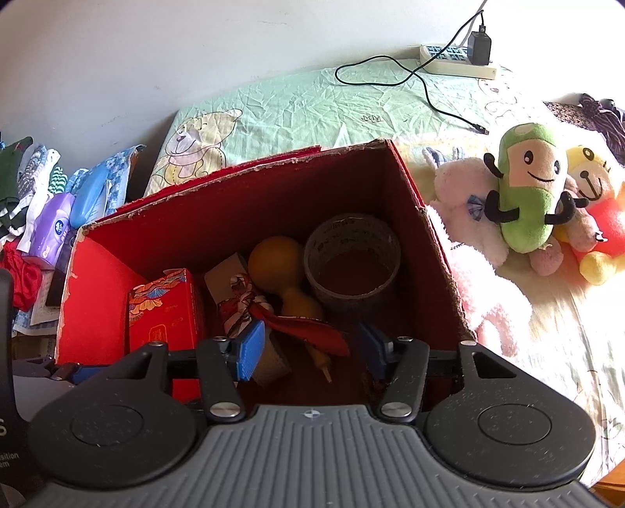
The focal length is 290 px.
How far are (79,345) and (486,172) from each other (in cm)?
37.7

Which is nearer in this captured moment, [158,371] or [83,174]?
[158,371]

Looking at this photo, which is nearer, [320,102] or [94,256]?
[94,256]

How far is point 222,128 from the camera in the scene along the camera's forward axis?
1.382 feet

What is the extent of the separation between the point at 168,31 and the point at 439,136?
1.595ft

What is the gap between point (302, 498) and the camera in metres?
0.035

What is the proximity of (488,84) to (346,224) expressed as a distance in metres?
0.422

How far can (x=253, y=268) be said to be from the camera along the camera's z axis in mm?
242

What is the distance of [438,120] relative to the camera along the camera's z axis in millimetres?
348

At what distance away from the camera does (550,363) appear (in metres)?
0.186

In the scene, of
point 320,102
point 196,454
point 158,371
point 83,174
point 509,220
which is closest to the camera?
point 196,454

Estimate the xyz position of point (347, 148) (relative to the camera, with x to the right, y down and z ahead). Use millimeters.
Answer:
(23, -72, 184)

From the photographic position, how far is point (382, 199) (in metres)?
0.225

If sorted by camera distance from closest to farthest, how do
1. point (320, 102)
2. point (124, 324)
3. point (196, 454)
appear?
point (196, 454) → point (124, 324) → point (320, 102)

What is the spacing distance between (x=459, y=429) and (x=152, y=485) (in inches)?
2.34

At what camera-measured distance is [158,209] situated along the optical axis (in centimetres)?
20.3

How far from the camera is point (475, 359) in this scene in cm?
7.8

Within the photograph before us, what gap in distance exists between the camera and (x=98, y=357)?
0.196 m

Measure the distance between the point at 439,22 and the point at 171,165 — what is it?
0.547 metres

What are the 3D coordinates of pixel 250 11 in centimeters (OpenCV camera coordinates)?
(-10.4, -41.5, 35.6)

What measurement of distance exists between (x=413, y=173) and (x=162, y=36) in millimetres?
490

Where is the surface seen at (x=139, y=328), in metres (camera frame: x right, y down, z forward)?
(-0.161, 0.066, 0.234)
